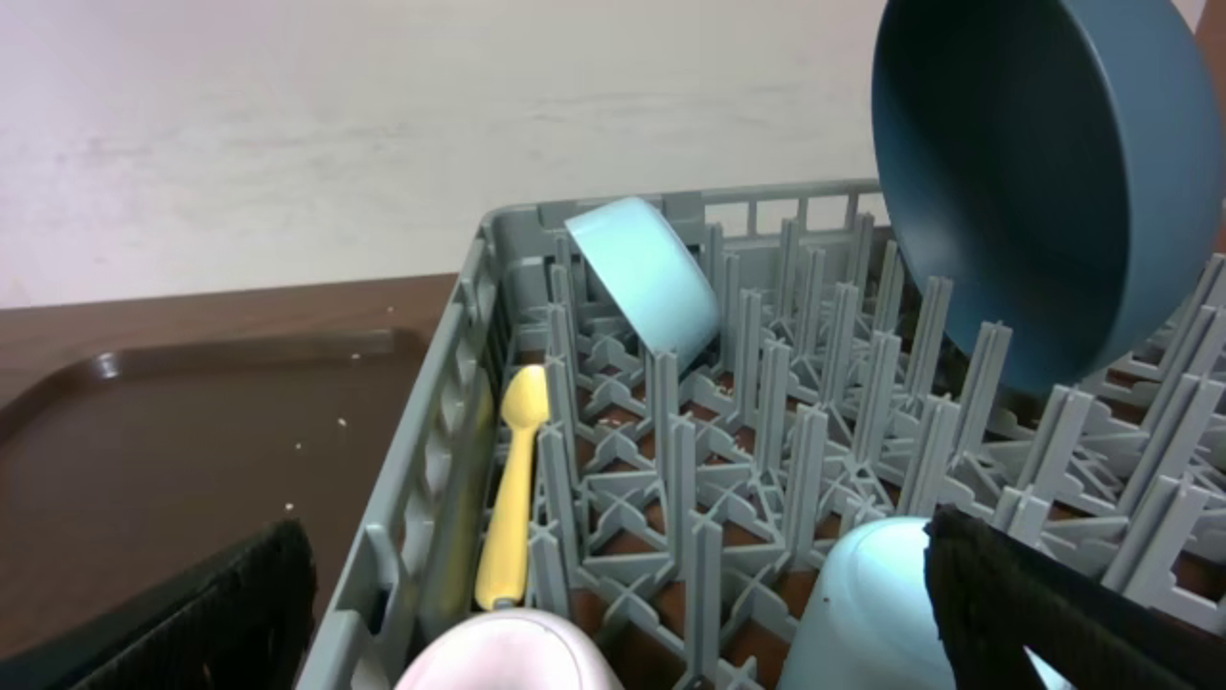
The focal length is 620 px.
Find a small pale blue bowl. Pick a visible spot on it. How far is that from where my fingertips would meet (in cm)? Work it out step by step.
Where the fingertips would meet: at (605, 570), depth: about 9.5 cm
Small pale blue bowl: at (633, 248), depth: about 34.9 cm
Forward = object depth - fingertip depth = 34.9 - 9.5 = 25.4 cm
Right of the fingertips: about 1.5 cm
Down from the fingertips: about -8.7 cm
Total distance = sqrt(forward^2 + right^2 + down^2) = sqrt(25.4^2 + 1.5^2 + (-8.7)^2) = 26.9 cm
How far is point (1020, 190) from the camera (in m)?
0.326
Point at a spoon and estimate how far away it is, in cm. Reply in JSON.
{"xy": [525, 403], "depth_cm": 36.7}
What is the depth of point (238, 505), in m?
0.349
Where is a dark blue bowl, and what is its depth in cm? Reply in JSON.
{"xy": [1048, 123], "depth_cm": 30.1}
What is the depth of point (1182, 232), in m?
0.208
